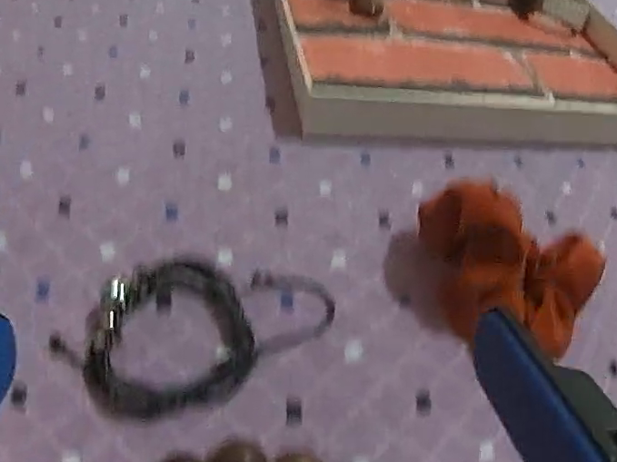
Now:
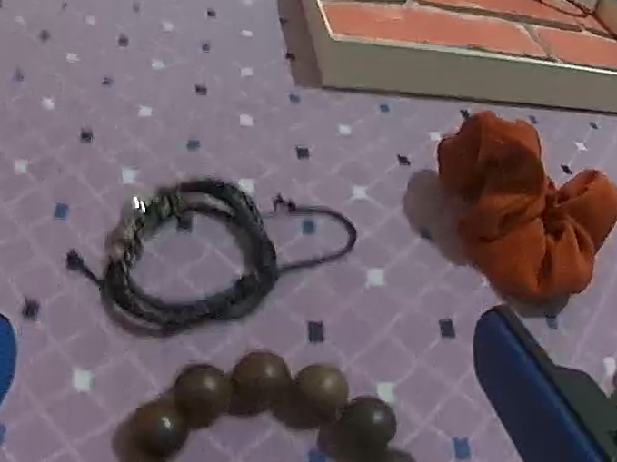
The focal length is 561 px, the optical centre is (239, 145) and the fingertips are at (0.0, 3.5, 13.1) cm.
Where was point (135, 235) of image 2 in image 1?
[115, 322]
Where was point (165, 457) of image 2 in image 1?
out of view
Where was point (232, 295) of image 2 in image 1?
[211, 377]
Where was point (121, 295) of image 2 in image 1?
[103, 382]
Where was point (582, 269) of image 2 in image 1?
[561, 337]
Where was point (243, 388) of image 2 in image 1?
out of view
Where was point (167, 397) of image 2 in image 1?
out of view
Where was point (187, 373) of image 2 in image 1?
out of view
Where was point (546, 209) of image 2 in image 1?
[527, 274]
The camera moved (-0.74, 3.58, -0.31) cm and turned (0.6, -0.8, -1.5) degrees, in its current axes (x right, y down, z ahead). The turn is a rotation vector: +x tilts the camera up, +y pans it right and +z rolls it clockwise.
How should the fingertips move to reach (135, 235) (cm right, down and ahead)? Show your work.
Same point in image 1: (115, 322)
Lens distortion: too large to triangulate
Depth ≈ 21.4 cm
Right of the camera = (x − centre x) × depth / focal length = (135 − 239) × 21.4 / 561 = -4.0 cm
Down from the camera = (y − centre y) × depth / focal length = (235 − 145) × 21.4 / 561 = 3.4 cm
From the fingertips = (right, down, depth) − fingertips = (-4.0, 3.4, 21.4) − (0.0, 3.5, 13.1) = (-4.0, -0.1, 8.3) cm
Is that point where the fingertips would close? no
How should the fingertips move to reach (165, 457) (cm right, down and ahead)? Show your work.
Same point in image 1: out of view, so can't triangulate
Depth ≈ 15.1 cm
Right of the camera ≈ -2.3 cm
Down from the camera ≈ 9.5 cm
From the fingertips = (right, down, depth) − fingertips = (-2.3, 9.5, 15.1) − (0.0, 3.5, 13.1) = (-2.3, 6.0, 2.0) cm
Is that point where the fingertips would close? no
